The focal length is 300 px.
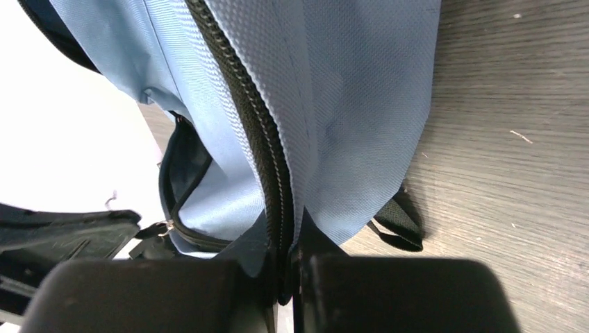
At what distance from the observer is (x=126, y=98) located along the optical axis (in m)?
0.671

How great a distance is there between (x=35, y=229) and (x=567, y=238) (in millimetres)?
330

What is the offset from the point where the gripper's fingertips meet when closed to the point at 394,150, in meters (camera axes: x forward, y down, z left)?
(0.000, -0.028, -0.055)

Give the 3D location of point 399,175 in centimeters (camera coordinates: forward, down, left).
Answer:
(15.9, 0.3, -5.7)

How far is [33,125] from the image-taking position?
1.888 feet

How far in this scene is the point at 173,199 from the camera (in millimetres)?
295

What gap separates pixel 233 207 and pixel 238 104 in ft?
0.484

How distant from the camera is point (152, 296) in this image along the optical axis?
31 mm

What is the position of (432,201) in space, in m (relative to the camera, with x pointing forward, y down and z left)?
(0.186, 0.019, -0.088)

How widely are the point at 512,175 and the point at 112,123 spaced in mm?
731

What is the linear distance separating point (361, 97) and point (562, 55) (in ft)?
0.240

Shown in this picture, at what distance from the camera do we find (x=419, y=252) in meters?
0.218

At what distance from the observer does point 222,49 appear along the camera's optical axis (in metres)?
0.068

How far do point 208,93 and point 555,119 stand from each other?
19.1 centimetres

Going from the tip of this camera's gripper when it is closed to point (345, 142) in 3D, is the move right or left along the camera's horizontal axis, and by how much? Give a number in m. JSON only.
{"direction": "right", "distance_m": 0.028}

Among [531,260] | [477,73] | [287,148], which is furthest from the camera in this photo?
[531,260]

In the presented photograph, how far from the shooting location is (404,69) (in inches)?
5.19

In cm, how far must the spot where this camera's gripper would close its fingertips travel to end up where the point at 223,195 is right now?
8.9

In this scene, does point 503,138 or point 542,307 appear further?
point 542,307

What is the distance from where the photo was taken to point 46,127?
589 millimetres

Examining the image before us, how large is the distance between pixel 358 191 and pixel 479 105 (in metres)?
0.069

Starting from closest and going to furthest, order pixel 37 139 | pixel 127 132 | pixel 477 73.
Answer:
pixel 477 73, pixel 37 139, pixel 127 132

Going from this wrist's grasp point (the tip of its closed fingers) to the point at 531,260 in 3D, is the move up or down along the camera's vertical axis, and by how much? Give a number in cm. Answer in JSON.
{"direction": "down", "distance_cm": 3.0}

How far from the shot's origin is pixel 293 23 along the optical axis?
7.8 centimetres

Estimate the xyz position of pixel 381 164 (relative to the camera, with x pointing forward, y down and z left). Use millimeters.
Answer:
(151, -3, -46)

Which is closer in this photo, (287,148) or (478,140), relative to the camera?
(287,148)

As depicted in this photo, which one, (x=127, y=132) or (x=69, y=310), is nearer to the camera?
(x=69, y=310)
